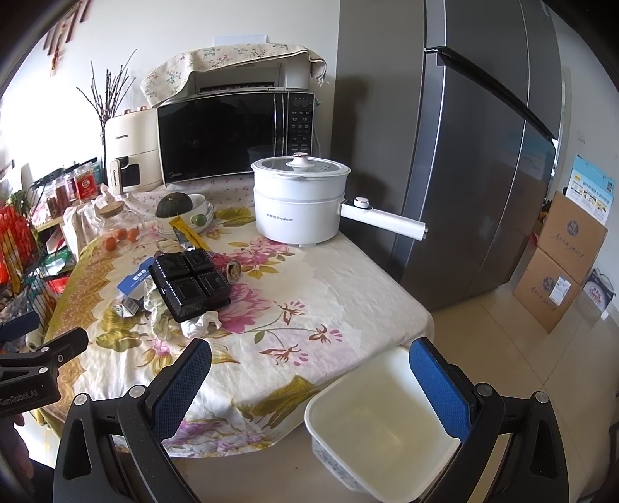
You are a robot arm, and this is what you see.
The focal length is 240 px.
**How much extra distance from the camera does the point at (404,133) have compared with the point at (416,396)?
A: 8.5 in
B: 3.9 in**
B

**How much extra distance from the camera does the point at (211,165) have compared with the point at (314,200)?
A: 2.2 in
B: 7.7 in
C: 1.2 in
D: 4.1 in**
D

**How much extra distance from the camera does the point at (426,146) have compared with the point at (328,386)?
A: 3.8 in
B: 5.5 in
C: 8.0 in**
A

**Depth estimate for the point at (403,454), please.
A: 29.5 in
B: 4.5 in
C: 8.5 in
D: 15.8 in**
D

